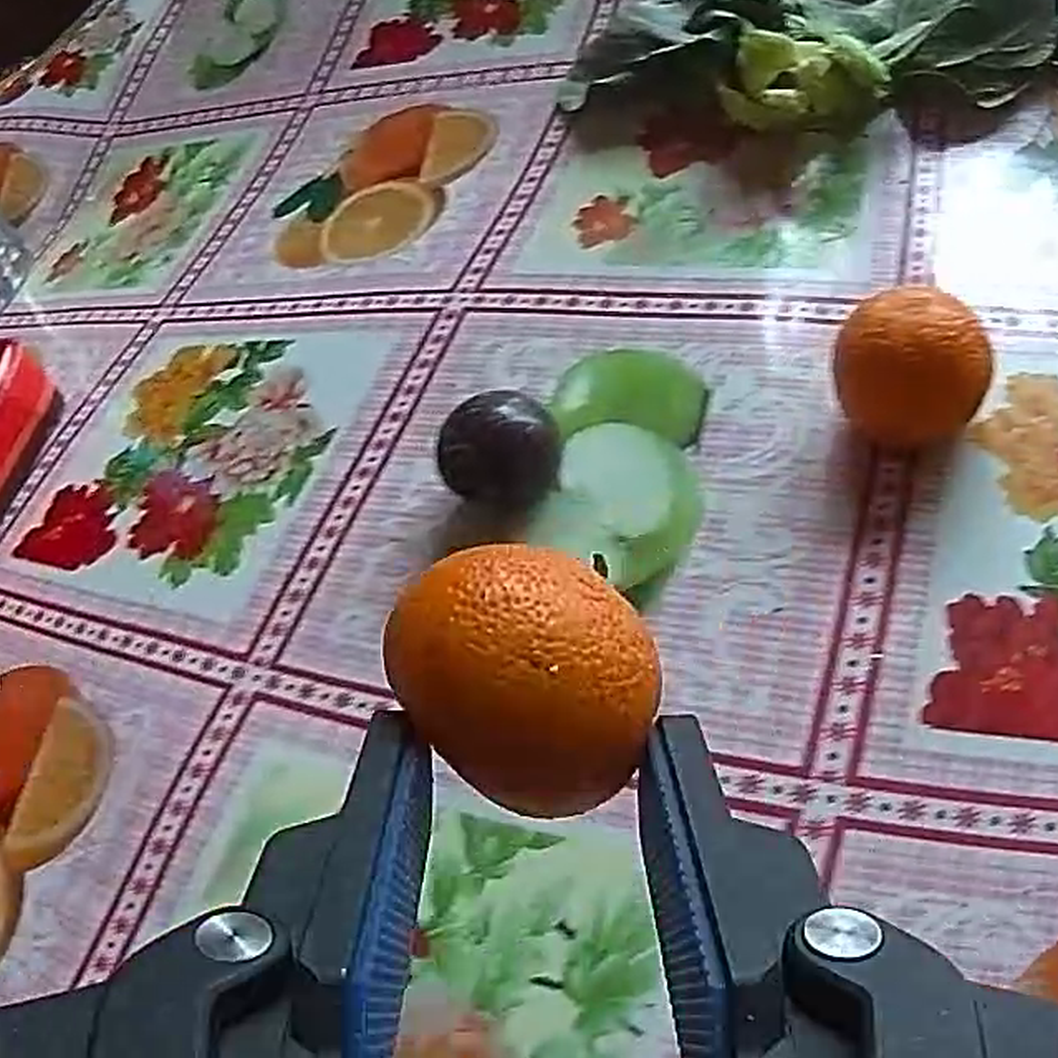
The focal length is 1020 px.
* **distance from camera to the small dark purple round fruit at (495,444) (cm):** 21.9
* **the round orange tangerine at (522,673) camera depth (cm):** 11.4
* **the round orange tangerine at (522,673) width across (cm):** 3.5
